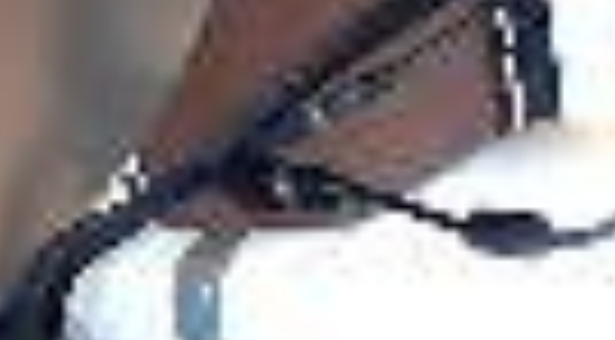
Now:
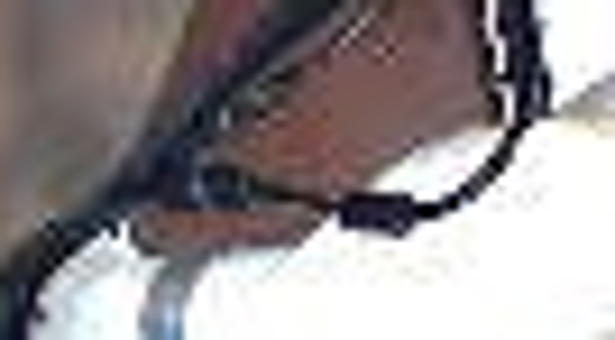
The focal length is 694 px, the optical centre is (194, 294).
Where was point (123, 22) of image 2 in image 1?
[149, 3]
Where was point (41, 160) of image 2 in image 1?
[72, 144]
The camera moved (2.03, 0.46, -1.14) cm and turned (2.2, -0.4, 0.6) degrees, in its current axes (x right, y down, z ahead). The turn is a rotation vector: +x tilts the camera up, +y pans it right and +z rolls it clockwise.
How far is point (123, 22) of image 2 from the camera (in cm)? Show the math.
In image 1: (149, 3)
Lens distortion: too large to triangulate
Estimated depth ~ 48.1 cm
